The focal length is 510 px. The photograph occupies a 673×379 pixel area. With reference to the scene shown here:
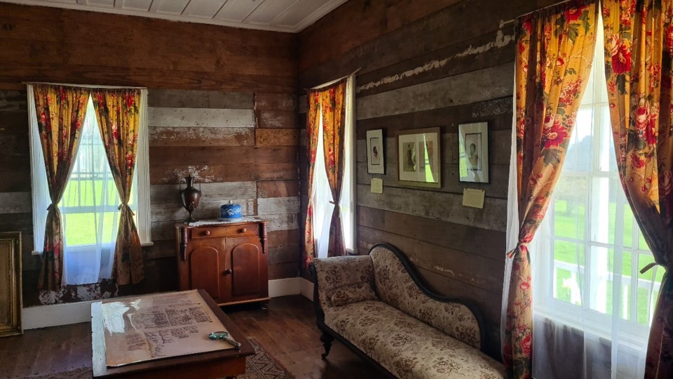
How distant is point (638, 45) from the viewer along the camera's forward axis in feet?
6.74

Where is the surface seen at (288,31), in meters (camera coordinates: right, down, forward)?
(-0.51, -1.68, 5.41)

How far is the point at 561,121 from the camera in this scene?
2385mm

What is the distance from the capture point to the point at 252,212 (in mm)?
5383

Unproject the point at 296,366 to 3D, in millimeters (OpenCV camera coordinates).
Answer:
(-290, 1272, 3652)

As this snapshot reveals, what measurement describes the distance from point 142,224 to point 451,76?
326cm

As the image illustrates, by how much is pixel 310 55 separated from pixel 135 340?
3.41 meters

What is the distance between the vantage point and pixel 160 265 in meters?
4.99

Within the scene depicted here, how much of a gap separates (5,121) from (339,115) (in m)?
2.88

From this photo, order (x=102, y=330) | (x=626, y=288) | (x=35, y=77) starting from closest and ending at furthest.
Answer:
1. (x=626, y=288)
2. (x=102, y=330)
3. (x=35, y=77)

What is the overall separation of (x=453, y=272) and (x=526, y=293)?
709 millimetres

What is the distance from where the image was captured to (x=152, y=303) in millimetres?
3348

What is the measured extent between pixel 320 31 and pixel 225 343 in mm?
3351

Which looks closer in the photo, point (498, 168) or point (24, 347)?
point (498, 168)

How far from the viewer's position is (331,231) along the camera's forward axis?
14.9 feet

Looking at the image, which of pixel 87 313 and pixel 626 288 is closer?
pixel 626 288

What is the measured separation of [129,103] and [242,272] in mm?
1908

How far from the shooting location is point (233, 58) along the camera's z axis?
5191 mm

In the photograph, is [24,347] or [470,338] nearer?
[470,338]

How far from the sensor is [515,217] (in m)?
2.70

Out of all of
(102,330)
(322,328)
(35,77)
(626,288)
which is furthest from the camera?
(35,77)

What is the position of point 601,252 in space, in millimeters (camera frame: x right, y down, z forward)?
(1218, 288, 2334)

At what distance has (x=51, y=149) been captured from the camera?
443 cm
